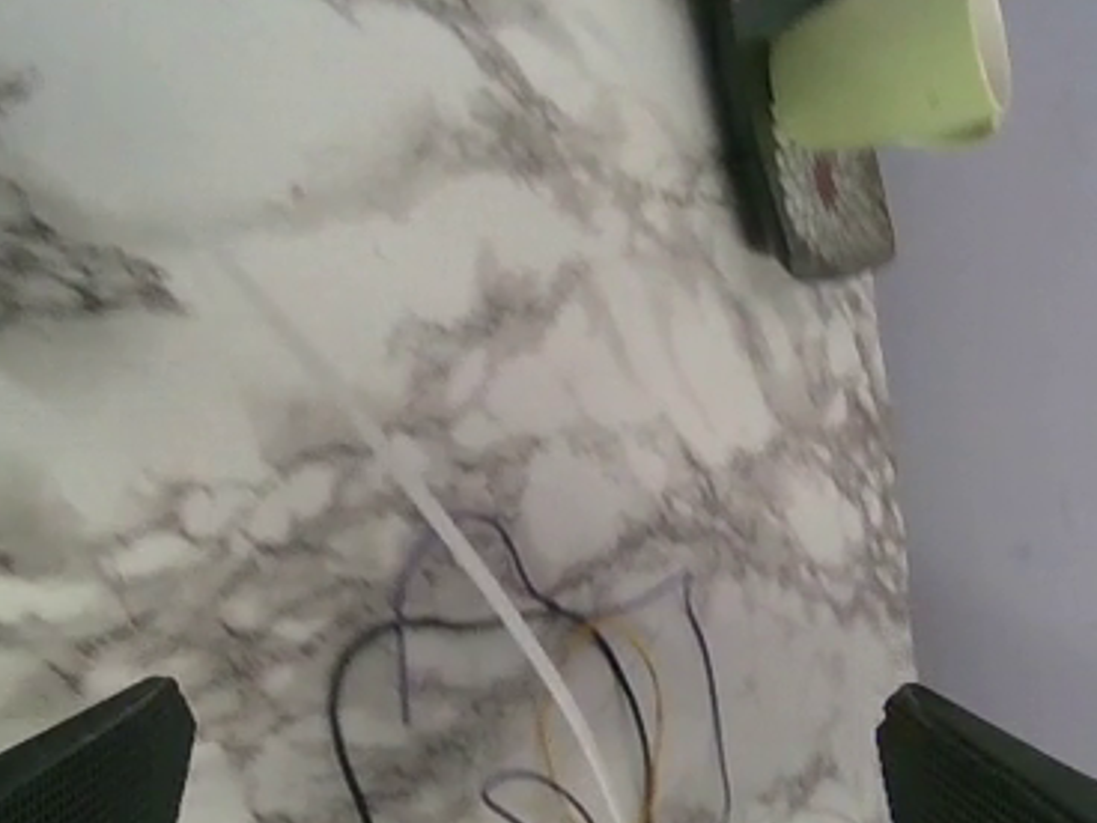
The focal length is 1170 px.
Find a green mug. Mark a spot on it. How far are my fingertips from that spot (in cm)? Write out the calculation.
Where the fingertips would meet: pixel (498, 696), depth ≈ 15.0 cm
Green mug: pixel (901, 61), depth ≈ 55.5 cm
Forward = object depth - fingertip depth = 55.5 - 15.0 = 40.5 cm
Right of the fingertips ≈ 17.5 cm
Down from the fingertips ≈ -25.4 cm
Straight-line distance = √(forward² + right² + down²) = √(40.5² + 17.5² + (-25.4)²) = 50.9 cm
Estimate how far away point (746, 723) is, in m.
0.516
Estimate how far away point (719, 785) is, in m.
0.487
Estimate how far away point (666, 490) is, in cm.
47.5
